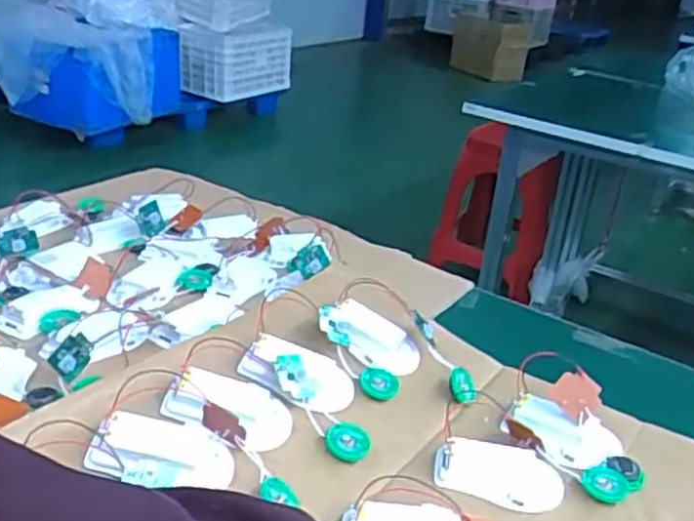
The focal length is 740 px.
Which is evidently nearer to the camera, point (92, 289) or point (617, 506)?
point (617, 506)

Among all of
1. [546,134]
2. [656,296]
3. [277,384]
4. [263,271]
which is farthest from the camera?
[656,296]

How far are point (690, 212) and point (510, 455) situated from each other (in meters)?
2.317

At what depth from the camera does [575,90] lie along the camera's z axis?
167.2 cm

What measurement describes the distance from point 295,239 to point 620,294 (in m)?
1.417

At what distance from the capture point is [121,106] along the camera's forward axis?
278.4cm

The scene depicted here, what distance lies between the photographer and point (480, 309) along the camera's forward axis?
684 mm

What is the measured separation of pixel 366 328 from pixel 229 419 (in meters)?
0.161

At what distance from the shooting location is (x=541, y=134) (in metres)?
1.311

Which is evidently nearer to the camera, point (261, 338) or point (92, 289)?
point (261, 338)

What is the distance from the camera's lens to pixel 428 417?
20.31 inches

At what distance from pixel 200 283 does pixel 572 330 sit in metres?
0.332

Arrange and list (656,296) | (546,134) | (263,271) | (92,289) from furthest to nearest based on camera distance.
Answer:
(656,296)
(546,134)
(263,271)
(92,289)

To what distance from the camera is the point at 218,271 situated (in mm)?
661

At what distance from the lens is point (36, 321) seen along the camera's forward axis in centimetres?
57.5

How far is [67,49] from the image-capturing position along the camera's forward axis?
266.6 centimetres

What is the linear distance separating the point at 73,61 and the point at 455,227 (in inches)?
58.54

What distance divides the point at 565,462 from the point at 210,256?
36.8cm

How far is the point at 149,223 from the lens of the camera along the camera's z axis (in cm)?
71.3

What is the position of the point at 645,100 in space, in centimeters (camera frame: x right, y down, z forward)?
(64.3, -34.6, 158.0)

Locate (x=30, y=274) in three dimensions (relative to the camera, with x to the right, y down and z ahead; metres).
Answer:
(-0.273, 0.012, 0.639)

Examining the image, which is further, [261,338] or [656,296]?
[656,296]

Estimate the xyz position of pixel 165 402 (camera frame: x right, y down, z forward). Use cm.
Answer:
(-11.3, 8.9, 46.0)
